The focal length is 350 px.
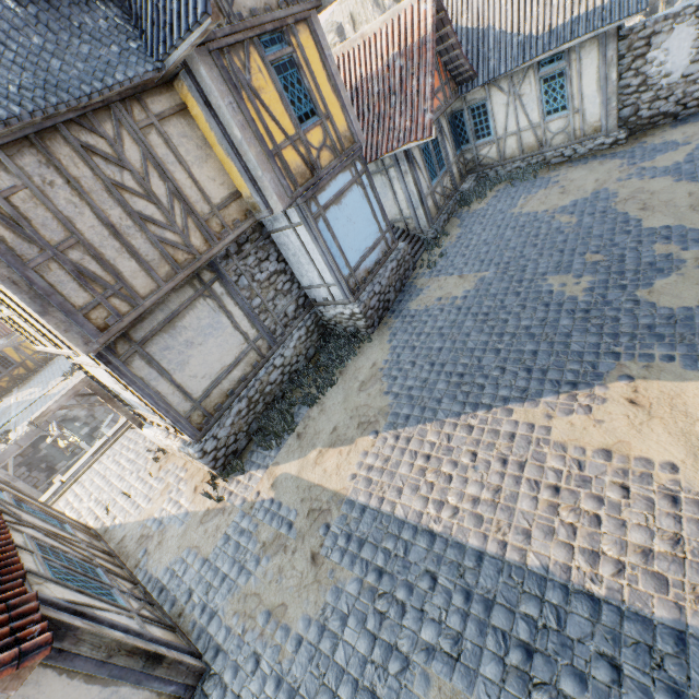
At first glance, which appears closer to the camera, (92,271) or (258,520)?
(92,271)

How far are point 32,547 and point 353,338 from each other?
7.55 metres

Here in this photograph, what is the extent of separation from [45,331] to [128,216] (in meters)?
2.46

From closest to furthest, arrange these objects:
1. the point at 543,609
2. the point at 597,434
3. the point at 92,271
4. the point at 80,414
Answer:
the point at 543,609 → the point at 597,434 → the point at 92,271 → the point at 80,414

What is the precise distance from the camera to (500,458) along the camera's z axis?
567cm

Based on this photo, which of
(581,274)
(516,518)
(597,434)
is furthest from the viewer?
(581,274)

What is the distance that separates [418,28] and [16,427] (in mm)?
24146

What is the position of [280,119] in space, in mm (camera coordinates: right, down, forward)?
(-1508, -4998, 7598)

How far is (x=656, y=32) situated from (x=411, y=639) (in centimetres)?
1631

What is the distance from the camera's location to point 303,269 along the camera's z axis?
9656mm

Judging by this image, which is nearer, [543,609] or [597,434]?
[543,609]

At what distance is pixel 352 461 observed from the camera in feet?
22.7

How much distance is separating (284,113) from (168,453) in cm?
927

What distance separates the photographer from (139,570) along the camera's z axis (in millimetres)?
7258

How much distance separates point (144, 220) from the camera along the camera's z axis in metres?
6.41

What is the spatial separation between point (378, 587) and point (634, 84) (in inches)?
620

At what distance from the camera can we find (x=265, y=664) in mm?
4961

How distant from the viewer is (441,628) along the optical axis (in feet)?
14.4

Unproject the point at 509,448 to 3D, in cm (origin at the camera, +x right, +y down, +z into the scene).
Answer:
(262, 162, 573)

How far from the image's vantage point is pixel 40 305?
537 cm

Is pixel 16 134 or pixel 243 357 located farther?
pixel 243 357

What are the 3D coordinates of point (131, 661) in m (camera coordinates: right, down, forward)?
(-2.77, 3.97, 4.45)

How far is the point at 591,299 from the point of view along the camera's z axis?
7309mm
